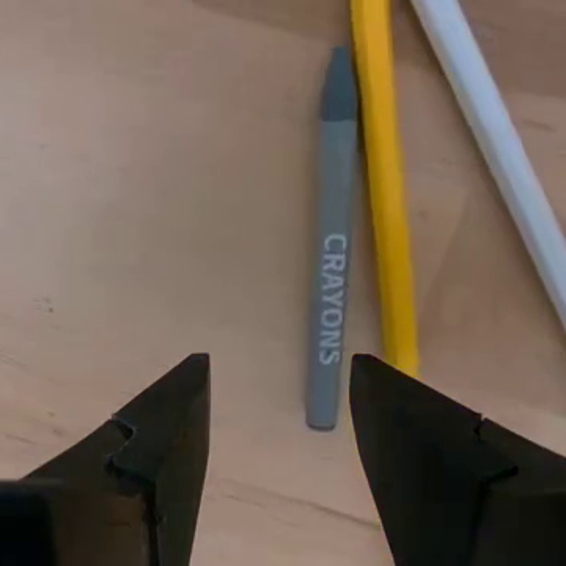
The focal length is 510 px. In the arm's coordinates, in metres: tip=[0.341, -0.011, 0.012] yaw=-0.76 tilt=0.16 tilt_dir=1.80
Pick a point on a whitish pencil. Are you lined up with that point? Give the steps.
Whitish pencil: pixel (543, 247)
Going straight down, the gripper lands at: (290, 338)
Offset right in the image ≈ 0.055 m
Offset up in the image ≈ 0.025 m
Image right, in the arm's axes = (cos(yaw), sin(yaw)) = (cos(-0.76), sin(-0.76)) = (0.725, -0.689)
Image up, in the arm's axes = (-sin(yaw), cos(yaw)) = (0.689, 0.725)
Move = offset right × image right + offset up × image up = 0.055 × (0.725, -0.689) + 0.025 × (0.689, 0.725) = (0.057, -0.020) m
New position = tip + move = (0.341, -0.011) + (0.057, -0.020) = (0.398, -0.031) m
Length of the move = √(0.057² + (-0.020)²) = 0.060 m
Lined up (within 0.02 m)? 0.060 ≥ 0.02, so no
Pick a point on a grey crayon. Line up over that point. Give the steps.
Grey crayon: pixel (329, 250)
Going straight down, the gripper lands at: (290, 338)
Offset right in the image ≈ 0.008 m
Offset up in the image ≈ 0.022 m
Image right, in the arm's axes = (cos(yaw), sin(yaw)) = (cos(-0.76), sin(-0.76)) = (0.725, -0.689)
Image up, in the arm's axes = (-sin(yaw), cos(yaw)) = (0.689, 0.725)
Move = offset right × image right + offset up × image up = 0.008 × (0.725, -0.689) + 0.022 × (0.689, 0.725) = (0.021, 0.010) m
New position = tip + move = (0.341, -0.011) + (0.021, 0.010) = (0.362, -0.001) m
Length of the move = √(0.021² + 0.010²) = 0.023 m
Lined up already (within 0.02 m)? 0.023 ≥ 0.02, so no
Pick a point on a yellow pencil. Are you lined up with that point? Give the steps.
Yellow pencil: pixel (382, 187)
Going straight down, the gripper lands at: (290, 338)
Offset right in the image ≈ 0.019 m
Offset up in the image ≈ 0.037 m
Image right, in the arm's axes = (cos(yaw), sin(yaw)) = (cos(-0.76), sin(-0.76)) = (0.725, -0.689)
Image up, in the arm's axes = (-sin(yaw), cos(yaw)) = (0.689, 0.725)
Move = offset right × image right + offset up × image up = 0.019 × (0.725, -0.689) + 0.037 × (0.689, 0.725) = (0.039, 0.014) m
New position = tip + move = (0.341, -0.011) + (0.039, 0.014) = (0.380, 0.003) m
Length of the move = √(0.039² + 0.014²) = 0.041 m
Lined up (within 0.02 m)? 0.041 ≥ 0.02, so no
